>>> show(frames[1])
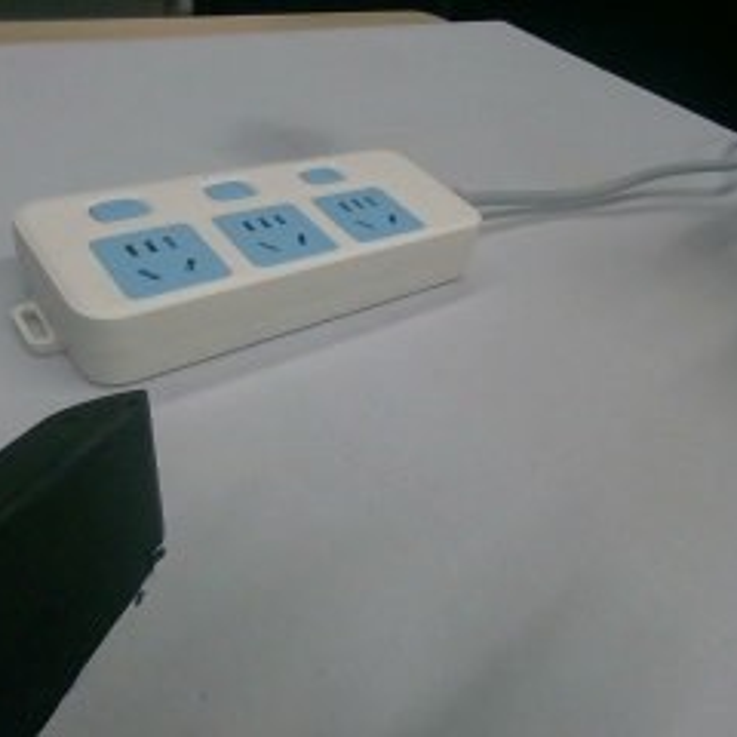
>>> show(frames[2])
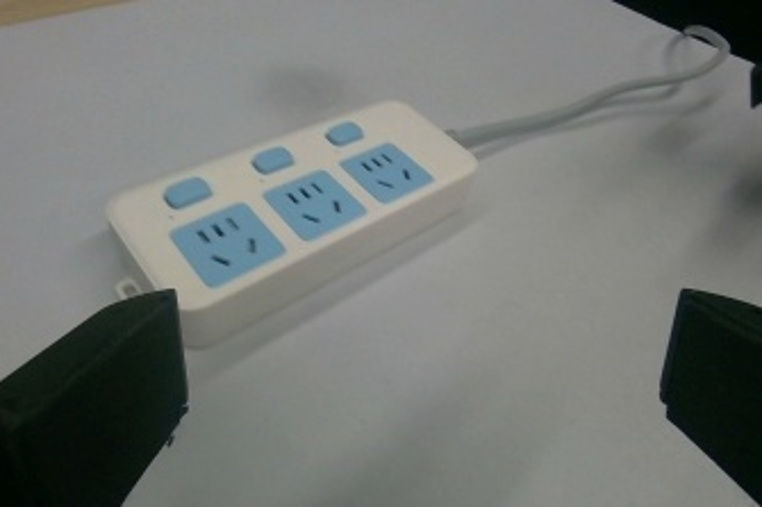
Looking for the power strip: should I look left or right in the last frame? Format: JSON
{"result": "left"}
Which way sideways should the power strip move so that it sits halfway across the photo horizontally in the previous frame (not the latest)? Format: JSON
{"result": "right"}
